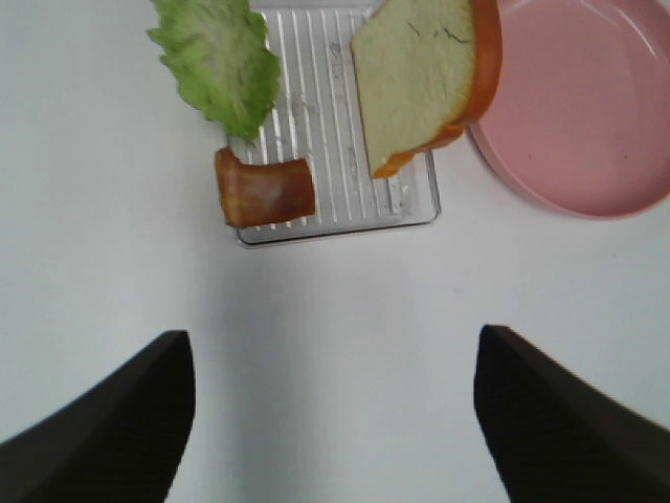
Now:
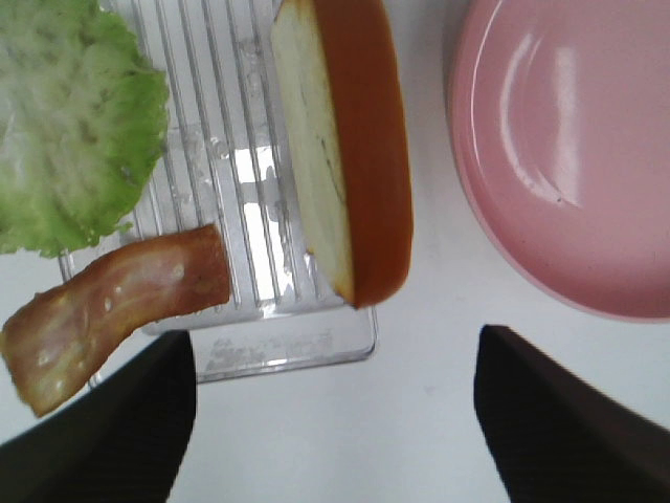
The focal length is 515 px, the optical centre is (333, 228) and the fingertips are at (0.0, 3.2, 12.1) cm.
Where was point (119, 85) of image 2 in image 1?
[257, 56]
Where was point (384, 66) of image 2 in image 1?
out of view
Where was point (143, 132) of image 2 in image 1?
[266, 91]
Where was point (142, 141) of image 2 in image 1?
[264, 96]
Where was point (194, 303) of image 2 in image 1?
[289, 214]
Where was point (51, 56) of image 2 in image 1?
[233, 22]
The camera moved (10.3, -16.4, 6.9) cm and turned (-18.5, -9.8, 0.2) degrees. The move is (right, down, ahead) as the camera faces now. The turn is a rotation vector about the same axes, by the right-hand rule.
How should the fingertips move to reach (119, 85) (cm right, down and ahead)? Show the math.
Same point in image 1: (257, 56)
Lens distortion: small
Without the rotation = (257, 56) rotated by (18.5, 9.8, -0.2) degrees = (340, -156)
Shift in y = -156 − 85 = -241 px
Pixels from centre = -156 − 228 = -384 px
Depth = (focal length × move down − pixels from centre × move ahead) ÷ shift = (515 × (-16.4) − (-384) × 6.9) ÷ (-241) = (-8446 − (-2649.6)) ÷ (-241) = -5796.4 ÷ (-241) = 24.1 cm
Right of the camera = (x − centre x) × depth ÷ focal length = (119 − 333) × 24.1 ÷ 515 = -10.0 cm
Down from the camera = (y − centre y) × depth ÷ focal length = (85 − 228) × 24.1 ÷ 515 = -6.7 cm
From the fingertips = (right, down, depth) − fingertips = (-10.0, -6.7, 24.1) − (0.0, 3.2, 12.1) = (-10.0, -9.9, 12.0) cm
Would the fingertips close on that exact spot? no
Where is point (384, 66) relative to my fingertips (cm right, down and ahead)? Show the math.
Same point in image 1: out of view, so can't triangulate
Estimated depth ≈ 12.7 cm
Right of the camera = (x − centre x) × depth ÷ focal length = (384 − 333) × 12.7 ÷ 515 = 1.3 cm
Down from the camera = (y − centre y) × depth ÷ focal length = (66 − 228) × 12.7 ÷ 515 = -4.0 cm
From the fingertips = (right, down, depth) − fingertips = (1.3, -4.0, 12.7) − (0.0, 3.2, 12.1) = (1.3, -7.2, 0.6) cm
Would the fingertips close on that exact spot? no
